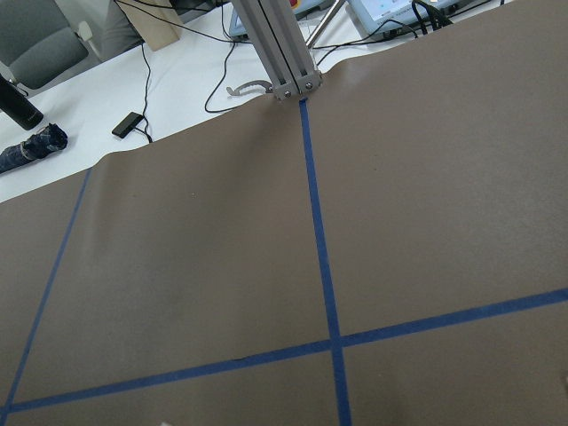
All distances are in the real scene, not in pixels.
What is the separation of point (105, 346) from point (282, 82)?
0.407m

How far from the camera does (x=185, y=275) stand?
480 mm

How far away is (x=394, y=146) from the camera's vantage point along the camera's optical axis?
0.465 meters

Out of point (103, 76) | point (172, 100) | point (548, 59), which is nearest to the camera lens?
point (548, 59)

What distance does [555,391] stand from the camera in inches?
11.07

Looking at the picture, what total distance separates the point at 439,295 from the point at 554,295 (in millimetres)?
84

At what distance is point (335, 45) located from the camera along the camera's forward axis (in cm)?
80.5

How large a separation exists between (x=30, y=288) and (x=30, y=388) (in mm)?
160

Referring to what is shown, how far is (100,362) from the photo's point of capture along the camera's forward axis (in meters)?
0.456

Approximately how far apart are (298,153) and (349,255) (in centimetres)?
17.1

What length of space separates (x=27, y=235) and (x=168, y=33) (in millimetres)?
703

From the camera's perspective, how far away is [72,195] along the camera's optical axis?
0.686 metres

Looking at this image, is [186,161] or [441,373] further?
[186,161]

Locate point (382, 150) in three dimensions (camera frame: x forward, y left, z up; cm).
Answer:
(47.0, -11.3, 7.0)

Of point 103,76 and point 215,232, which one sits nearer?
point 215,232

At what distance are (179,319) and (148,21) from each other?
93.4cm

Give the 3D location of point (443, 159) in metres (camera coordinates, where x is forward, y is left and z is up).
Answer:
(0.429, -0.167, 0.055)

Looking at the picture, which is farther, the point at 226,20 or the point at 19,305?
the point at 226,20

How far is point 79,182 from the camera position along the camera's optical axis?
70.2 centimetres

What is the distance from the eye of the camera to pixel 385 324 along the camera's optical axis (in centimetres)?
35.4

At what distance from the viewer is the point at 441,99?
47.8cm

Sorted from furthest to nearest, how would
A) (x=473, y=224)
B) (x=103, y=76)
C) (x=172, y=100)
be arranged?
(x=103, y=76) → (x=172, y=100) → (x=473, y=224)

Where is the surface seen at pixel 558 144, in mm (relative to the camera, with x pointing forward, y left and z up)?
(387, -260, 64)
